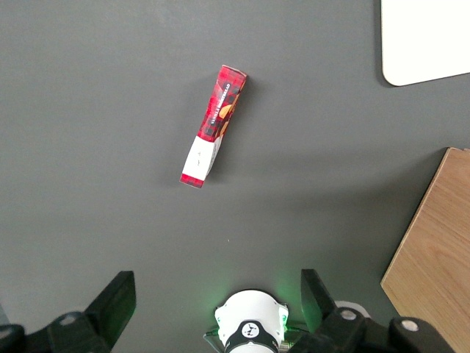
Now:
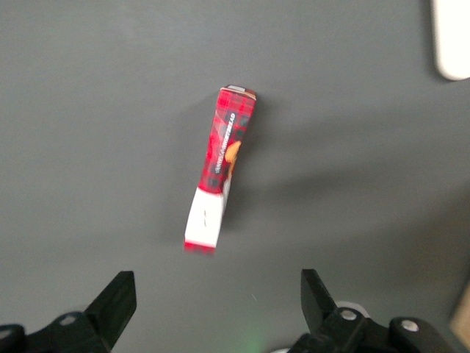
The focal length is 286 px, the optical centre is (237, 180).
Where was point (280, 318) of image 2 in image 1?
[247, 261]
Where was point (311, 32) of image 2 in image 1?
[293, 37]
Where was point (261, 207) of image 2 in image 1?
[242, 164]
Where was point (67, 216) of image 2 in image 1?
[91, 152]
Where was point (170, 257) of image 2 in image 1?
[166, 197]
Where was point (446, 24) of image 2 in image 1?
[388, 45]
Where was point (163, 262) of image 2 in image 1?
[160, 200]
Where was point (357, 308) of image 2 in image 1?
[308, 260]
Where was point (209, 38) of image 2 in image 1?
[219, 30]
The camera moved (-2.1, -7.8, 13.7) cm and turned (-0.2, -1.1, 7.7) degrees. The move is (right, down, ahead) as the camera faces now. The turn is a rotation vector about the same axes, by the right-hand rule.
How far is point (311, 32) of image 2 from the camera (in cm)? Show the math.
In image 1: (293, 37)
Lens distortion: small
Corrected for the turn = (293, 37) rotated by (0.2, 1.1, -7.7) degrees = (279, 29)
Disparity in x = 279 - 311 = -32 px
Pixels from centre = 279 - 237 = 42 px
Depth = (focal length * move right - pixels from centre * move ahead) / disparity = (286 * (-2.1) - 42 * 13.7) / (-32) = (-600.6 - 575.4) / (-32) = -1176 / (-32) = 36.8 cm
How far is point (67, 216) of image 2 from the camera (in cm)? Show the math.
In image 1: (91, 152)
Lens distortion: small
Corrected for the turn = (91, 152) rotated by (0.2, 1.1, -7.7) degrees = (95, 171)
Disparity in y = 171 - 216 = -45 px
Pixels from centre = 171 - 180 = -9 px
Depth = (focal length * move down - pixels from centre * move ahead) / disparity = (286 * (-7.8) - (-9) * 13.7) / (-45) = (-2230.8 - (-123.3)) / (-45) = -2107.5 / (-45) = 46.8 cm
